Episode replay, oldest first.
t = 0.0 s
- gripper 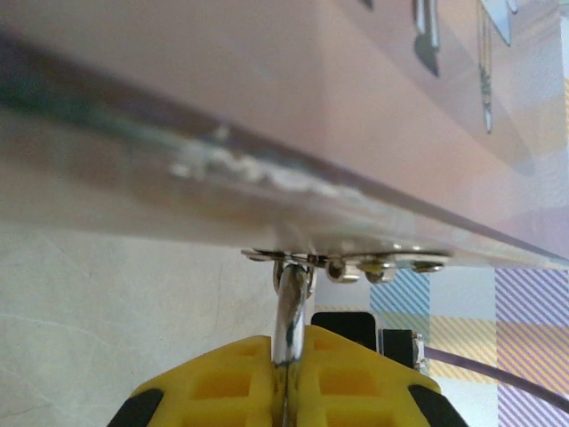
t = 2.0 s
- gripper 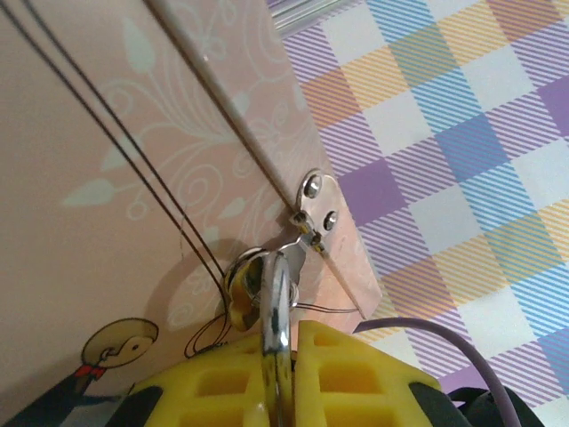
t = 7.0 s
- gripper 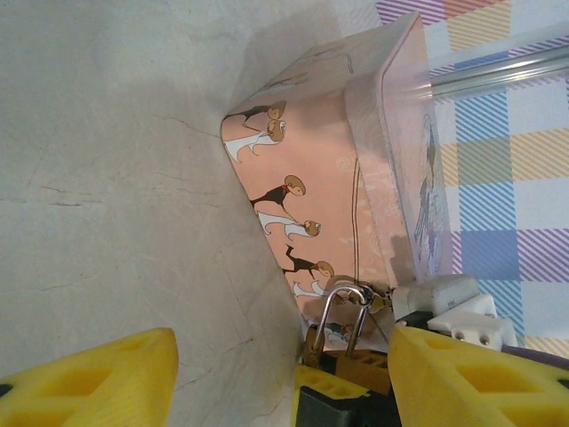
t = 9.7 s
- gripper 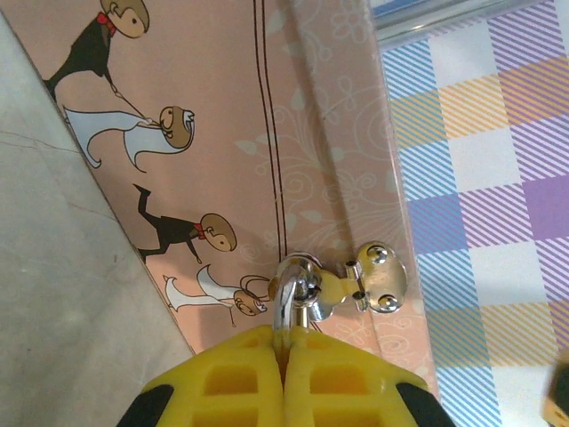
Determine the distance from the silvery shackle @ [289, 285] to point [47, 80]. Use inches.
3.4 inches
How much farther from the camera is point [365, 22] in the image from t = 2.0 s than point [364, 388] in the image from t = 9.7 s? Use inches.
21.2 inches
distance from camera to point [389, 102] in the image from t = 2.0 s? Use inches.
23.2 inches
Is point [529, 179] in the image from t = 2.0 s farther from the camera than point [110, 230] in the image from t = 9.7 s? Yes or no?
yes
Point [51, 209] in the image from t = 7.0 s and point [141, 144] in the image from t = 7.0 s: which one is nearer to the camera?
point [51, 209] in the image from t = 7.0 s
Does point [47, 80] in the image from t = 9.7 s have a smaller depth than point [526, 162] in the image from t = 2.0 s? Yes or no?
yes
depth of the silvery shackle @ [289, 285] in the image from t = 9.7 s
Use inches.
3.5 inches
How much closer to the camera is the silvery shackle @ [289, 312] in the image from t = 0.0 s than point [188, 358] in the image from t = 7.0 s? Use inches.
3.4 inches
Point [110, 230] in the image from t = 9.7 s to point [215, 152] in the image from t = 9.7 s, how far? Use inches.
1.7 inches
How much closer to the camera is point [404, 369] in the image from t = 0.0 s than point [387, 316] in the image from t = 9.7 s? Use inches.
1.4 inches
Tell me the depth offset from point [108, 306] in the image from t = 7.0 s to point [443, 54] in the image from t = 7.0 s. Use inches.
19.8 inches
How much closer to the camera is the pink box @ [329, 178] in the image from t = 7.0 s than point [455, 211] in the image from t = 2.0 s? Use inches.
15.5 inches
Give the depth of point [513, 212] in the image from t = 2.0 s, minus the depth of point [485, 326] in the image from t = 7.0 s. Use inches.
16.0 inches
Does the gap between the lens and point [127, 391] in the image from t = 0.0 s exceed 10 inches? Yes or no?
no
